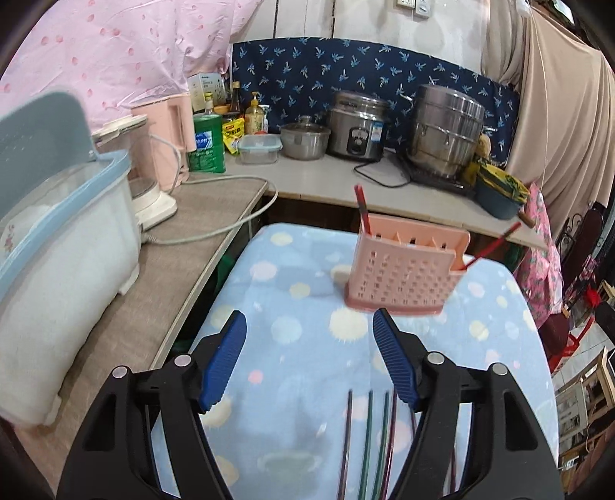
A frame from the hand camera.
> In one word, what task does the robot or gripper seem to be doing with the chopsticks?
Sorting
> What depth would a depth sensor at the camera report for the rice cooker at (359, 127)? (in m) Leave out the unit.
0.743
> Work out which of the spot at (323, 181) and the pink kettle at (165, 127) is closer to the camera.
pink kettle at (165, 127)
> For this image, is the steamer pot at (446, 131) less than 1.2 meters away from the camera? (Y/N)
Y
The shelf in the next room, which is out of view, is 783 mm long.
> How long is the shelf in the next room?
783 mm
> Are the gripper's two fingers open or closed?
Open, with nothing between them
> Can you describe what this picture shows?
A black gripper with blue pads reaches over a table with a blue dotted cloth, where chopsticks lie near a pink holder, with pots and other kitchen items on the counters behind.
